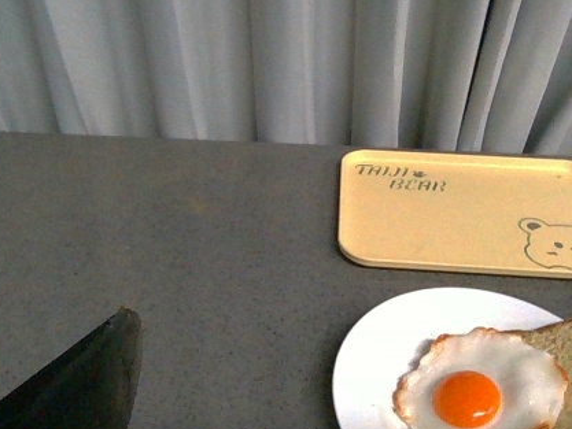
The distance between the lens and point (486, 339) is 382 millimetres.
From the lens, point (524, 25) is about 607 millimetres away.
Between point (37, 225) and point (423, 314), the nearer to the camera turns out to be point (423, 314).
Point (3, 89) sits 735 millimetres from the camera.
